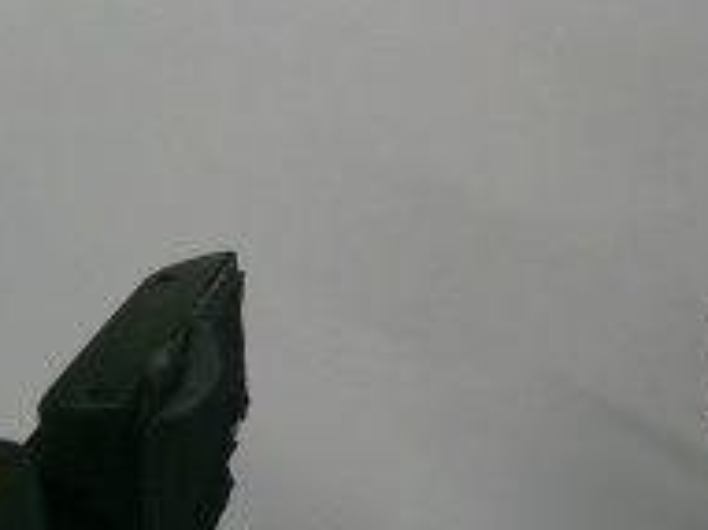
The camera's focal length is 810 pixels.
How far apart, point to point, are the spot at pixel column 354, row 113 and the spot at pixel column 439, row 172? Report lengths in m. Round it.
About 0.03 m
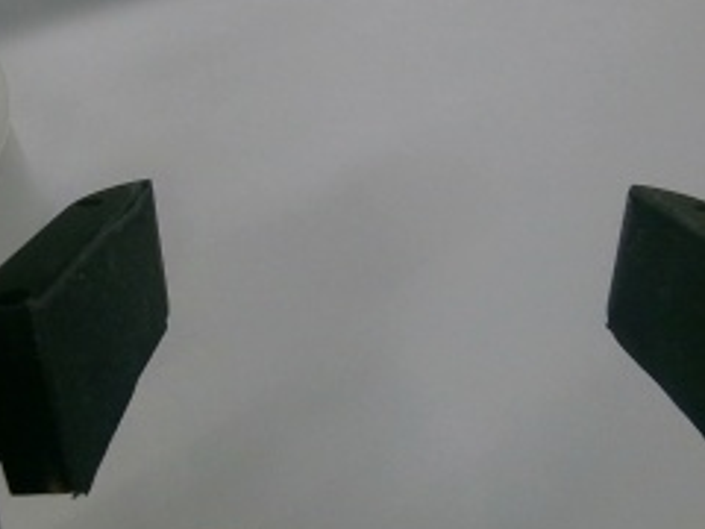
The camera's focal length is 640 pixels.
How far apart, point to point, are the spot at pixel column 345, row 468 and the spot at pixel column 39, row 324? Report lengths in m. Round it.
About 0.12 m
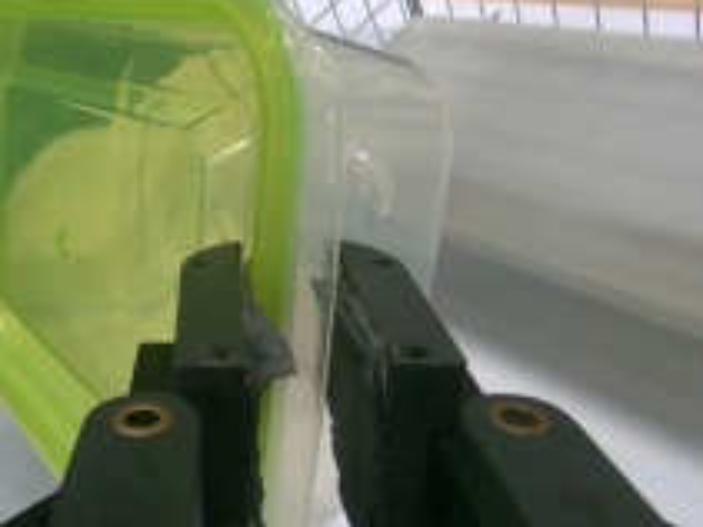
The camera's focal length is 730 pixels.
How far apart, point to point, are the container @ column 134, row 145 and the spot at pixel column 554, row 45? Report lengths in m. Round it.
About 0.32 m
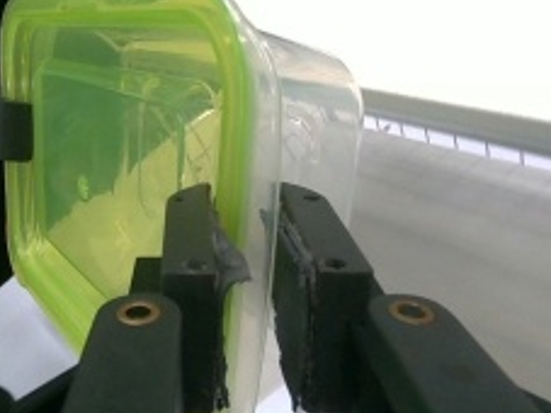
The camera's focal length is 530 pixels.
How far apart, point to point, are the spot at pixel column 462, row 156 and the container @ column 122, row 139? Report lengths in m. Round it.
About 0.32 m
